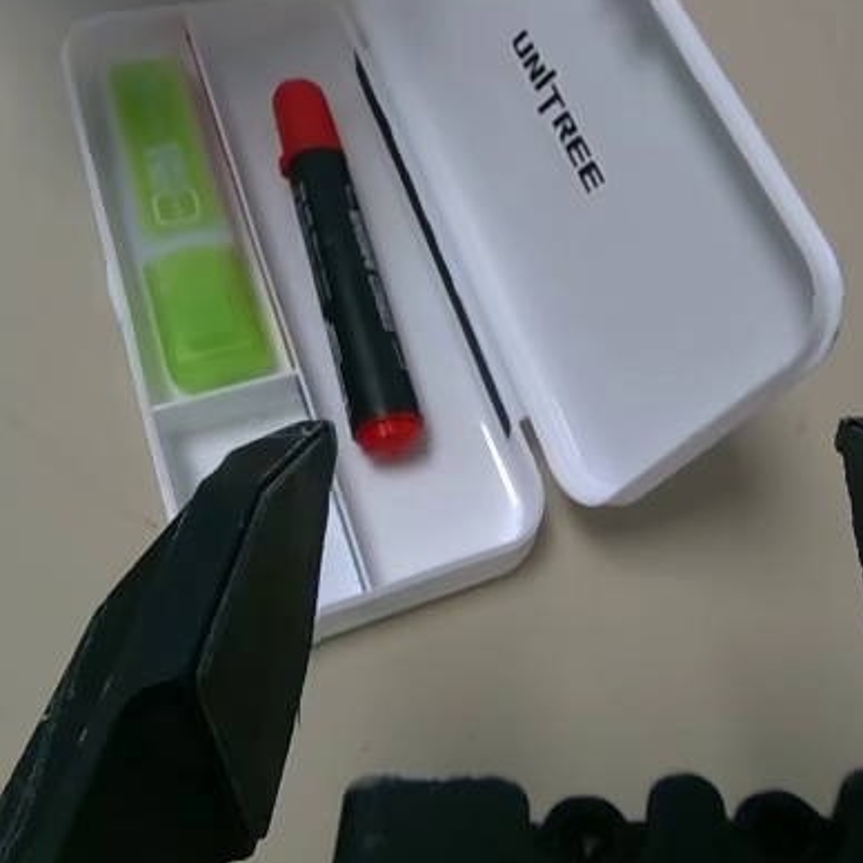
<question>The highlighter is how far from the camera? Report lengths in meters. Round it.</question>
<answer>0.23 metres.</answer>
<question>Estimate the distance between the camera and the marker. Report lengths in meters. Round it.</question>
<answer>0.23 metres.</answer>
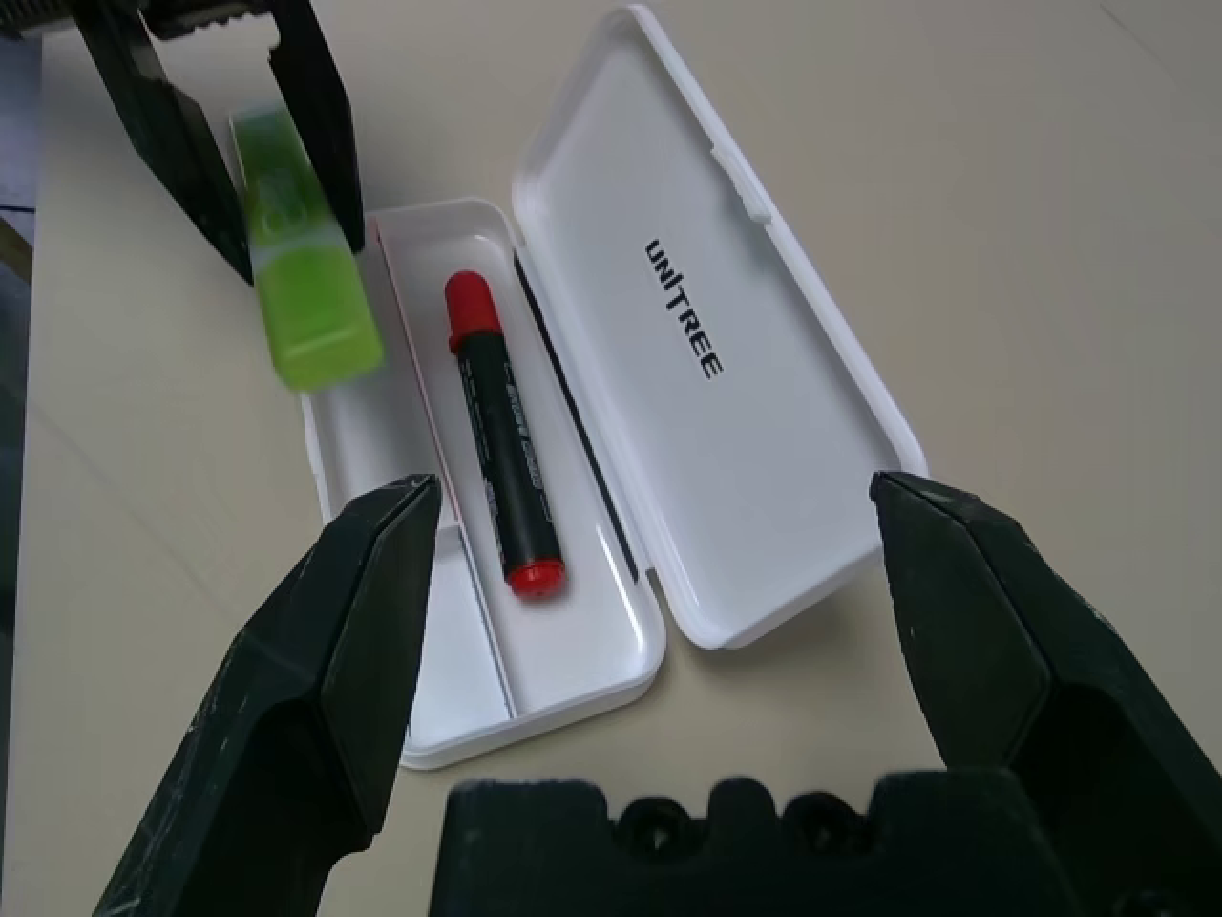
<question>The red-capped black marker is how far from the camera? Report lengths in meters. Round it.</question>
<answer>0.23 metres.</answer>
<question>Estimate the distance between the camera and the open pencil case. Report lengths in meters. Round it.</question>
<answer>0.23 metres.</answer>
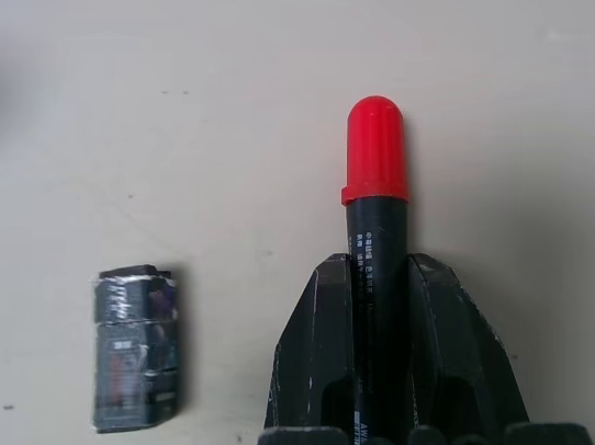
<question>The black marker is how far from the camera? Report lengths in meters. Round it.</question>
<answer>0.11 metres.</answer>
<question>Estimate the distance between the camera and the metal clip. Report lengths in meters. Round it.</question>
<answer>0.11 metres.</answer>
